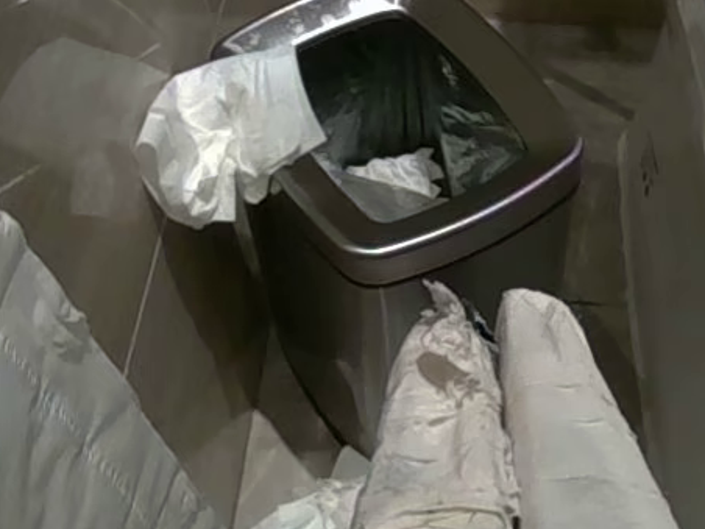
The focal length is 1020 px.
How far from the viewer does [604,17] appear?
110.5 cm

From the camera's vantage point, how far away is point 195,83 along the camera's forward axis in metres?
0.629

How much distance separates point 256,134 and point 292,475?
0.317 m

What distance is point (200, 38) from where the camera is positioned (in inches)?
27.06

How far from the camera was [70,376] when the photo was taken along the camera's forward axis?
249 mm

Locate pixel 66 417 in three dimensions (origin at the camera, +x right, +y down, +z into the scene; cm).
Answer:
(-7.0, 3.8, 24.7)

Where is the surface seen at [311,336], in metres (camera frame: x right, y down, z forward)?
(-0.028, 0.050, 0.691)

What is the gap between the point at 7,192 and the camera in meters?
0.418

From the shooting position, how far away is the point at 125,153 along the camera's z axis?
0.555m

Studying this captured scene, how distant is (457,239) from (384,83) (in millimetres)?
206

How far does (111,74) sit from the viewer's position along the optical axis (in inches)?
20.95

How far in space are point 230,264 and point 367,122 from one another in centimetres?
14.7

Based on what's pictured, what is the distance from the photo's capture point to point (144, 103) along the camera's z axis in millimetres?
583

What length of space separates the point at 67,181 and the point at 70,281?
46 millimetres

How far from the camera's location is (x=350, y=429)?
759 millimetres

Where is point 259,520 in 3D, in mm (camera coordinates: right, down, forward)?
(-73, 203, 787)
